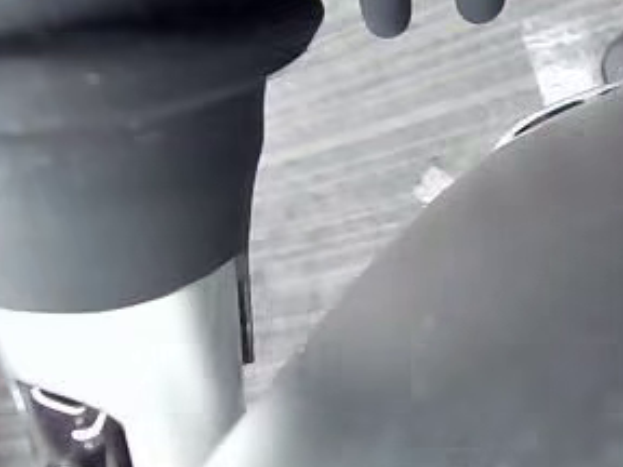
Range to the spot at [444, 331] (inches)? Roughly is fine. approximately 3 in
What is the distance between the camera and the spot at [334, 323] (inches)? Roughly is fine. approximately 3 in
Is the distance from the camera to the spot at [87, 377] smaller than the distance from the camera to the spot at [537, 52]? yes
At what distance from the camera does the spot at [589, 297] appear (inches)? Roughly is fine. approximately 3 in
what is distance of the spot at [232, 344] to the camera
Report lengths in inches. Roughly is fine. approximately 3 in
